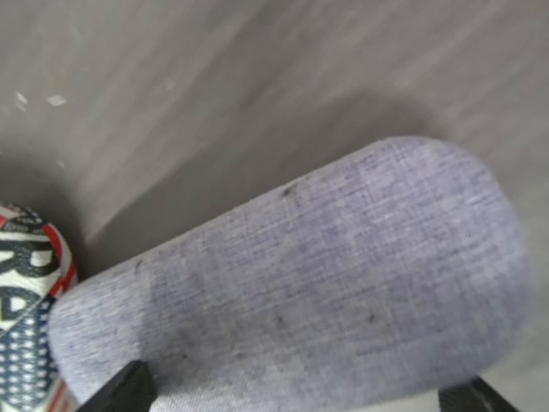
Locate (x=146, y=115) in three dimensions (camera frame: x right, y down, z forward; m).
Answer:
(-0.048, -0.033, 0.127)

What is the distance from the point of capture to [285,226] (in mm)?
83

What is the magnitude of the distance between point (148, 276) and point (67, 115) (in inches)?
3.26

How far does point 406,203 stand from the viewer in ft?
0.24

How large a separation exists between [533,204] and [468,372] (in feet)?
0.17

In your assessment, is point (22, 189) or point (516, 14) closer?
point (516, 14)

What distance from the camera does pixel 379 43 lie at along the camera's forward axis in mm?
95

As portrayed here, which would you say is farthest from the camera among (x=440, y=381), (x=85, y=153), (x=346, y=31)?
(x=85, y=153)

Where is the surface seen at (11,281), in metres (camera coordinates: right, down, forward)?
(-0.094, 0.025, 0.127)

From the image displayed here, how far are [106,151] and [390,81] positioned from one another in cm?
11.3

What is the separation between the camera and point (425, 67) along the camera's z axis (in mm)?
92

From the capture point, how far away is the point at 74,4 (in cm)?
12.7

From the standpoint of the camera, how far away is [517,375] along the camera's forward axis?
102mm

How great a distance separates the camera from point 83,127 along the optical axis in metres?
0.14

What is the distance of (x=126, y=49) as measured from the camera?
124 millimetres

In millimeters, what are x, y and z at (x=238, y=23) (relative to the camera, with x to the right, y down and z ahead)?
(-12, -58, 108)

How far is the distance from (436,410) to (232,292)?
9.0 cm

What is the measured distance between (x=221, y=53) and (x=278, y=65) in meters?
0.02

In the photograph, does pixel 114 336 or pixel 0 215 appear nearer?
pixel 114 336

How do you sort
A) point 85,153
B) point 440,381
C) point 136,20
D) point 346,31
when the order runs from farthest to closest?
point 85,153
point 136,20
point 346,31
point 440,381

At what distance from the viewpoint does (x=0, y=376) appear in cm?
12.8

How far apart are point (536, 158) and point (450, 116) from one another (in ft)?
0.09

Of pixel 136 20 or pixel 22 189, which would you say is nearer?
pixel 136 20
